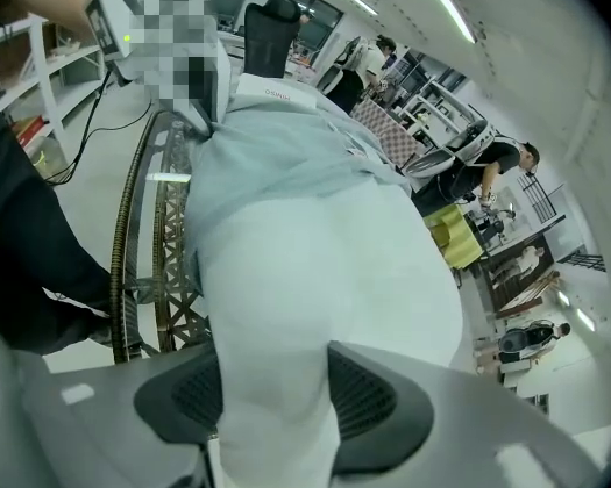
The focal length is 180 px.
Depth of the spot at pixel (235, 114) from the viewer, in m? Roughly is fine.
0.18m
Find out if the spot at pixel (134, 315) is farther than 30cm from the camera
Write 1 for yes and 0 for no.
0
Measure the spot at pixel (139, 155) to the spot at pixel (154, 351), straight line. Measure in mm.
325mm
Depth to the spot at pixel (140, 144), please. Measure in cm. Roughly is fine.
22cm
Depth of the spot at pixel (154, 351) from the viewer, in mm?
140mm
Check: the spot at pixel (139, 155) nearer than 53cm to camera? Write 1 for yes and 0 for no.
1
